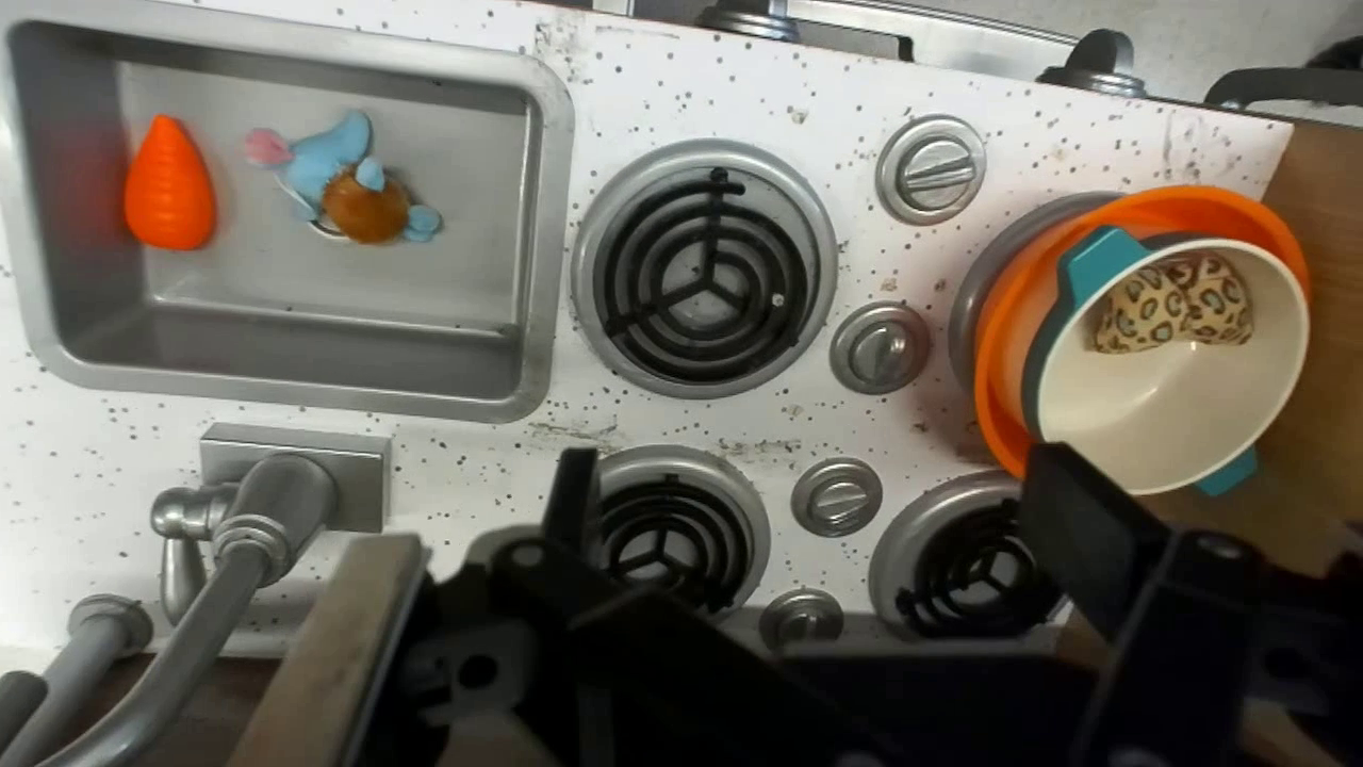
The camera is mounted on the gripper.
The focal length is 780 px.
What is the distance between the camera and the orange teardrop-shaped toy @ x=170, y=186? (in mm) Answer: Maybe 439 mm.
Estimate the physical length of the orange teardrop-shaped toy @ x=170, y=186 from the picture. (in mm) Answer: It comes to about 74 mm.
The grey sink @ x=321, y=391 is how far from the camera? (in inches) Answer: 16.9 in.
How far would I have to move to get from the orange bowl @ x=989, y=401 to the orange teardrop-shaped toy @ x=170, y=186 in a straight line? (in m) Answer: approx 0.455 m
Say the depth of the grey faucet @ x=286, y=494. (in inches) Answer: 15.9 in, roughly.
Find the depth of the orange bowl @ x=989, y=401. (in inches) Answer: Its depth is about 14.8 in.
